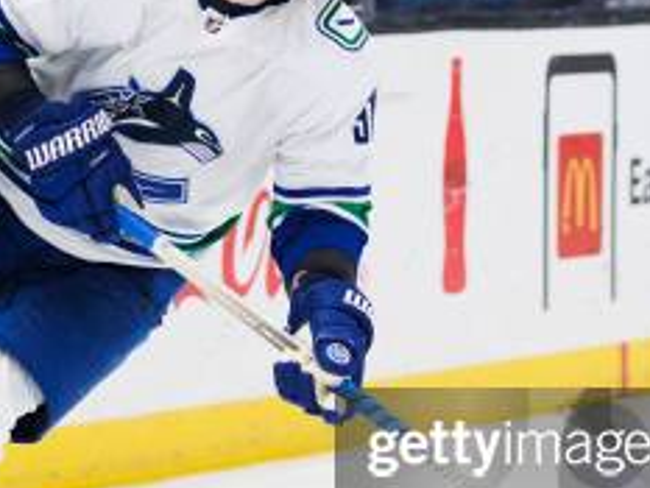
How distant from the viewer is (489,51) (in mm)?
16075

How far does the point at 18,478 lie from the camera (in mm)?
13856

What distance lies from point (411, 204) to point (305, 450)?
1.99 ft

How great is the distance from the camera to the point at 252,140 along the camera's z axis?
9.97m

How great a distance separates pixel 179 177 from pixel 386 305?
565 cm

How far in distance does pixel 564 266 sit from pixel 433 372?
2.92 ft

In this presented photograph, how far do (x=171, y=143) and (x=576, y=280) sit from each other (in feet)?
22.6

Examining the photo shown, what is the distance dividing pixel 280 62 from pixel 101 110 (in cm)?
28

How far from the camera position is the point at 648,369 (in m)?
17.2

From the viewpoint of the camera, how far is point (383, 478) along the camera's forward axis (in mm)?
12065

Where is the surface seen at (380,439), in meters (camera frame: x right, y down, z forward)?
(0.08, 0.29, 10.95)

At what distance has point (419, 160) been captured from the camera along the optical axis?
51.5 feet

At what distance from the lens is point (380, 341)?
15551mm

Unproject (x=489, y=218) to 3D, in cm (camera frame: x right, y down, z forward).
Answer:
(36, -6, 1615)

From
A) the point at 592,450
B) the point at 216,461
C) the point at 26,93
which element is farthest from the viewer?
the point at 216,461

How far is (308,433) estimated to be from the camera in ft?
50.7

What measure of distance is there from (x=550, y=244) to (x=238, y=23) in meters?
6.77

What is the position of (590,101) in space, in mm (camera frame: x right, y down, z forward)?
(605, -325, 16783)

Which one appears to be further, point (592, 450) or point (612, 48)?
point (612, 48)

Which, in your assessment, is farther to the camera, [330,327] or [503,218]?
[503,218]

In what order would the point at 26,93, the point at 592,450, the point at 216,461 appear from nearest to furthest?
the point at 26,93 → the point at 592,450 → the point at 216,461

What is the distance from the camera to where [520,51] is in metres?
16.2
